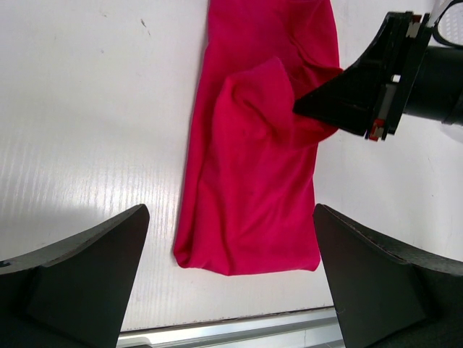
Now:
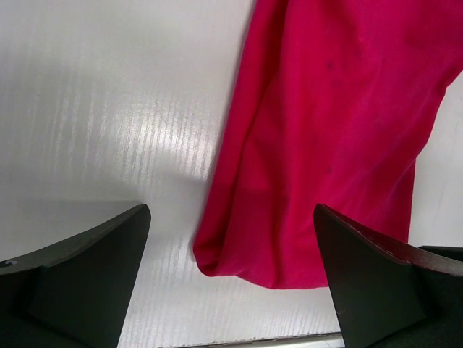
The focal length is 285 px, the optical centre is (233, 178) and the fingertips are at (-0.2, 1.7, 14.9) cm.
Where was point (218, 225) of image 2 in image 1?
[187, 235]
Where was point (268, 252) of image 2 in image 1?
[221, 250]
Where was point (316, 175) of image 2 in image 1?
[244, 197]
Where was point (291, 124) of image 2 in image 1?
[224, 168]
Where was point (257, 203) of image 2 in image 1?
[210, 218]
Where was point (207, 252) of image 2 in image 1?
[182, 252]
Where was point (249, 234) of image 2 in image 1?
[207, 238]
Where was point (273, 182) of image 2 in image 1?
[218, 204]
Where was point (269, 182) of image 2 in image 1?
[216, 204]
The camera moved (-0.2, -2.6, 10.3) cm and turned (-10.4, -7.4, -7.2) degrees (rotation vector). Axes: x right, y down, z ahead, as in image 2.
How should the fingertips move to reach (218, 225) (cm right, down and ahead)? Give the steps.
In image 1: (187, 235)
Lens distortion: small
Without the rotation = (187, 235) rotated by (10.4, 7.4, 7.2) degrees = (221, 178)
Disparity in y = 178 - 225 = -47 px
Pixels from centre = 178 - 178 = 0 px
Depth = (focal length * move down - pixels from centre * move ahead) / disparity = (285 * (-2.6) - 0 * 10.3) / (-47) = (-741 - 0) / (-47) = -741 / (-47) = 15.8 cm
Right of the camera = (x - centre x) * depth / focal length = (218 - 233) * 15.8 / 285 = -0.8 cm
Down from the camera = (y - centre y) * depth / focal length = (225 - 178) * 15.8 / 285 = 2.6 cm
Offset = (right, down, depth) - fingertips = (-0.8, 2.6, 15.8) - (-0.2, 1.7, 14.9) = (-0.6, 0.9, 0.9) cm
Between the fingers? maybe
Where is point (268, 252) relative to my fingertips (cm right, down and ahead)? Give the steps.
In image 1: (221, 250)
Lens distortion: small
Without the rotation = (221, 250) rotated by (10.4, 7.4, 7.2) degrees = (252, 197)
Disparity in y = 197 - 252 = -55 px
Pixels from centre = 197 - 178 = 19 px
Depth = (focal length * move down - pixels from centre * move ahead) / disparity = (285 * (-2.6) - 19 * 10.3) / (-55) = (-741 - 195.7) / (-55) = -936.7 / (-55) = 17.0 cm
Right of the camera = (x - centre x) * depth / focal length = (268 - 233) * 17.0 / 285 = 2.1 cm
Down from the camera = (y - centre y) * depth / focal length = (252 - 178) * 17.0 / 285 = 4.4 cm
Offset = (right, down, depth) - fingertips = (2.1, 4.4, 17.0) - (-0.2, 1.7, 14.9) = (2.3, 2.7, 2.1) cm
Between the fingers? no
